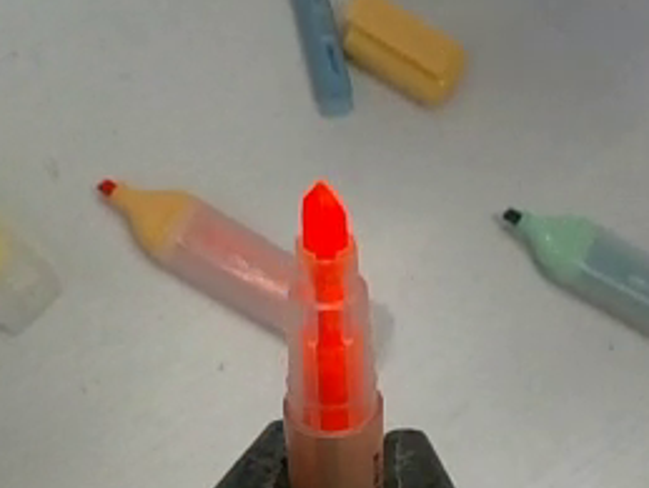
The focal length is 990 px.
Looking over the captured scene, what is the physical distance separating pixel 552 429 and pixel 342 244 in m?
0.252

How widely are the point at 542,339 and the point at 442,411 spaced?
1.76 inches

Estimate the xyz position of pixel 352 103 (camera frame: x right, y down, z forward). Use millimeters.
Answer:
(10, -48, 344)

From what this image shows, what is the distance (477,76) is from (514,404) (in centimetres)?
11.9

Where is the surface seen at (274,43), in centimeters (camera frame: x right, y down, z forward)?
(-1.7, -6.9, 35.2)

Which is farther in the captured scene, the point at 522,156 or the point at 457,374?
the point at 522,156

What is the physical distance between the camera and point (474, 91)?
0.358 meters

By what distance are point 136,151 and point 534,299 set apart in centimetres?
14.4

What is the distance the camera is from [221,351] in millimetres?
318

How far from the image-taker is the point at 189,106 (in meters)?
0.340

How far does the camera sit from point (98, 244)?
32.2 cm

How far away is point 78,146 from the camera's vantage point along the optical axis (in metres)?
0.330

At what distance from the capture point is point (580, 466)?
0.324 m

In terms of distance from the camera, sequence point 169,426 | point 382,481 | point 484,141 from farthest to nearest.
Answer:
point 484,141
point 169,426
point 382,481

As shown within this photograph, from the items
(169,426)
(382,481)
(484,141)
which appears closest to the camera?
(382,481)

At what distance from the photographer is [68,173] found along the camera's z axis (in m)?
0.327

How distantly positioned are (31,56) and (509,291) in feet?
0.585

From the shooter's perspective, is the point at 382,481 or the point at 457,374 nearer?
the point at 382,481

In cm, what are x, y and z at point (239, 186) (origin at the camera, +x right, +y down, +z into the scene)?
(-2.8, -1.9, 33.4)

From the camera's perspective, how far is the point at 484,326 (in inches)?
13.13

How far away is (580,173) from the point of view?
355mm

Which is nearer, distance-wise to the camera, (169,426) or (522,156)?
(169,426)

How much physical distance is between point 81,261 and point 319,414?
0.229 metres
